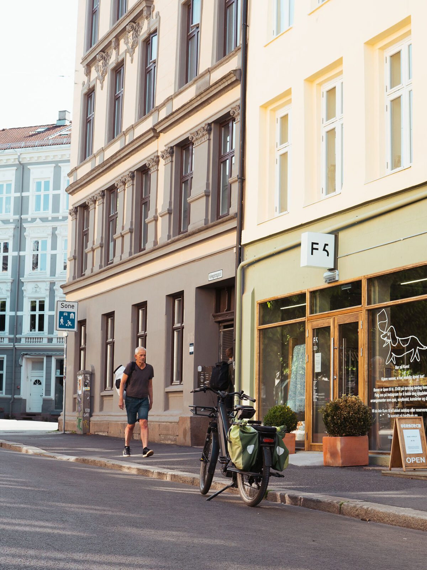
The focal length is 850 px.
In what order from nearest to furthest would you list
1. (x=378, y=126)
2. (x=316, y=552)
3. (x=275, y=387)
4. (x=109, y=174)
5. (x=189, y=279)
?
(x=316, y=552) → (x=378, y=126) → (x=275, y=387) → (x=189, y=279) → (x=109, y=174)

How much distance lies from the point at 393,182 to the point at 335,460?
4.38m

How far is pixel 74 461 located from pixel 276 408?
12.0 feet

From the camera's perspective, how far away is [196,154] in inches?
807

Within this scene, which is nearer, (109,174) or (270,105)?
(270,105)

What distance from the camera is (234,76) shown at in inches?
732

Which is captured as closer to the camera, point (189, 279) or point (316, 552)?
point (316, 552)

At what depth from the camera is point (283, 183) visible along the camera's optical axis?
1702 cm

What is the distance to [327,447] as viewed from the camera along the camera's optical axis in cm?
1299

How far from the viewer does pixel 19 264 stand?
56.5 m

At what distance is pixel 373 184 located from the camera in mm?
13750

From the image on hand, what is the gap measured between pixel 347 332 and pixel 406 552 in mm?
8036

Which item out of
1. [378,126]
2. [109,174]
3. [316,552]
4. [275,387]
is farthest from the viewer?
[109,174]

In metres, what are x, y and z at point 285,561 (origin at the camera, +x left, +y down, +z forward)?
(-0.48, 1.85, 5.70)

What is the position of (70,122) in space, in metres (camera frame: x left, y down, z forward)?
(10.56, -11.98, 62.91)

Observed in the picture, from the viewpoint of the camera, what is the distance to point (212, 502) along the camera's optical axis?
9.09 meters

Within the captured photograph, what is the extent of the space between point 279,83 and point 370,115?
328 centimetres

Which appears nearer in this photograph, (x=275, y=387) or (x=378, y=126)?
(x=378, y=126)

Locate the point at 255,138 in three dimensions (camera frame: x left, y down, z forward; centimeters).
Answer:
(-87, -304, 1767)

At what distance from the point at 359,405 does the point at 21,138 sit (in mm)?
49913

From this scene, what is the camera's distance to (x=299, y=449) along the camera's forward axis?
1523cm

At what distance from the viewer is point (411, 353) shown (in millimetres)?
12703

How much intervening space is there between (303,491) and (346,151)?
6871 mm
